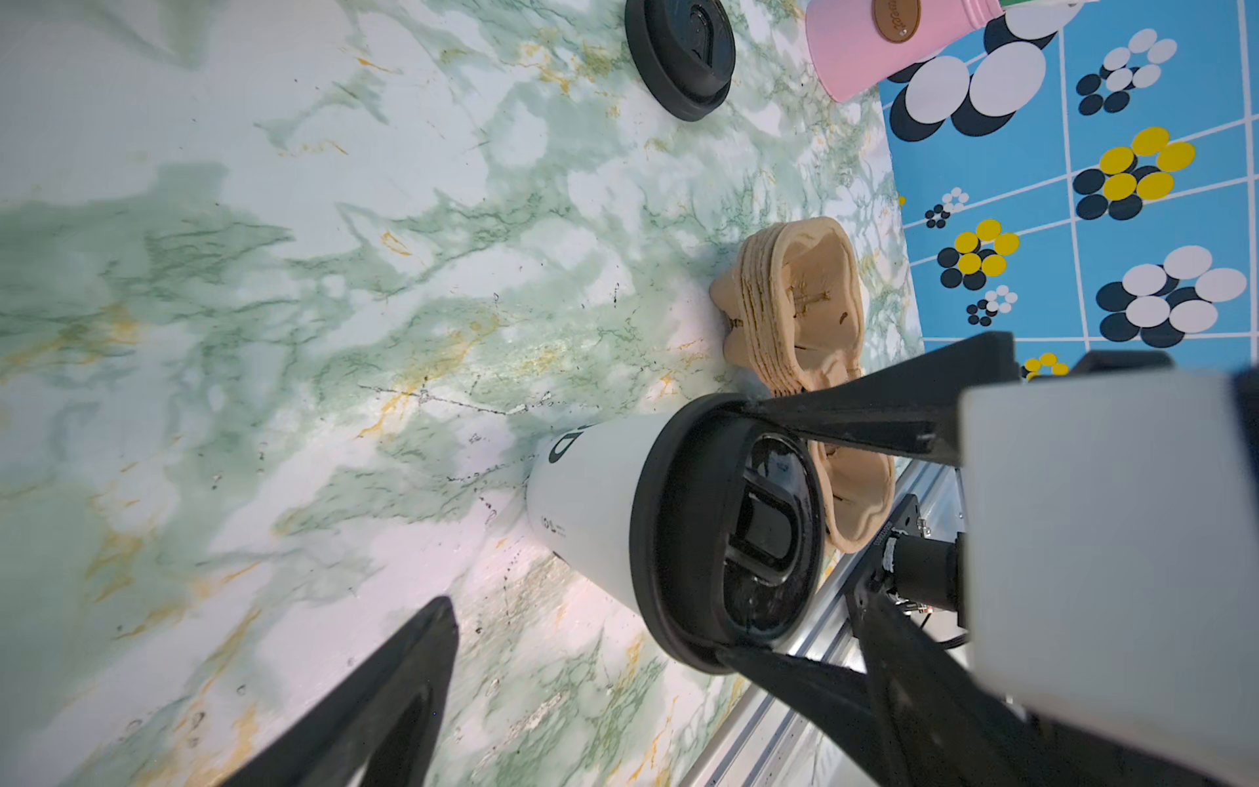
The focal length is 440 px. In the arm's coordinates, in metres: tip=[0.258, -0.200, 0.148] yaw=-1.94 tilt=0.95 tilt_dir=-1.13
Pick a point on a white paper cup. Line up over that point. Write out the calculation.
White paper cup: pixel (593, 498)
Spot straight below the gripper: (437, 534)
Gap right in the image ≈ 0.032 m
Gap up in the image ≈ 0.017 m
Image right, in the arm's axes = (cos(yaw), sin(yaw)) = (cos(-1.94), sin(-1.94)) = (-0.361, -0.933)
Image up, in the arm's axes = (-sin(yaw), cos(yaw)) = (0.933, -0.361)
Move = gap right × image right + gap up × image up = 0.032 × (-0.361, -0.933) + 0.017 × (0.933, -0.361) = (0.004, -0.036) m
New position = tip + move = (0.258, -0.200) + (0.004, -0.036) = (0.262, -0.236) m
Length of the move = √(0.004² + (-0.036)²) = 0.036 m
Lined up to begin with (within 0.02 m)? 0.036 ≥ 0.02, so no
